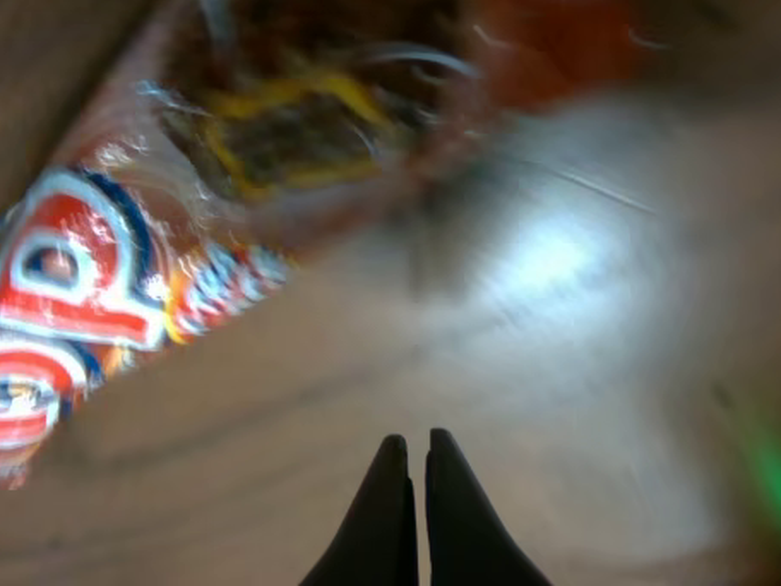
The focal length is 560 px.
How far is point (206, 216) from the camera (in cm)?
11.2
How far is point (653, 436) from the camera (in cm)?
13.1
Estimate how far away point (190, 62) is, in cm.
9.5
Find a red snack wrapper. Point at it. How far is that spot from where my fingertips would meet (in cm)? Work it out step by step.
Where the fingertips would meet: at (403, 479), depth: about 9.5 cm
Red snack wrapper: at (384, 57), depth: about 9.1 cm
Ahead = object depth - fingertip depth = 9.1 - 9.5 = -0.4 cm
Right of the fingertips: about -0.3 cm
Down from the fingertips: about -7.1 cm
Straight-line distance = sqrt(ahead^2 + right^2 + down^2) = sqrt((-0.4)^2 + (-0.3)^2 + (-7.1)^2) = 7.1 cm
